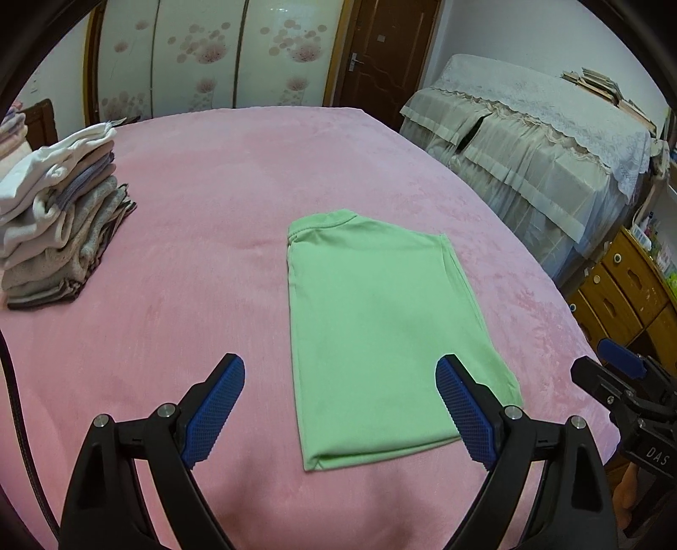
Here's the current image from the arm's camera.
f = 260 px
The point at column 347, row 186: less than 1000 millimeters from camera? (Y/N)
Y

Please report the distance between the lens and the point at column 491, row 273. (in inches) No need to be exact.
15 inches

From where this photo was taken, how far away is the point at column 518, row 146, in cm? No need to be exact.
82 centimeters

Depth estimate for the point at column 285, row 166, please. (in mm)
533 millimeters

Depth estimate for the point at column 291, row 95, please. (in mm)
1600 millimeters

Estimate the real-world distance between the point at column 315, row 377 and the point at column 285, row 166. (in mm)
473 millimeters

